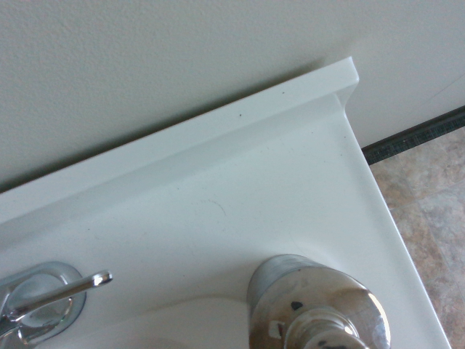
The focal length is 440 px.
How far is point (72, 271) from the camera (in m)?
0.33
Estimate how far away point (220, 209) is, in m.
0.34
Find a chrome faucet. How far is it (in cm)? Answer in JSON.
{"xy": [44, 297], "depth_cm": 25.8}
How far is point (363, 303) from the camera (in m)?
0.20
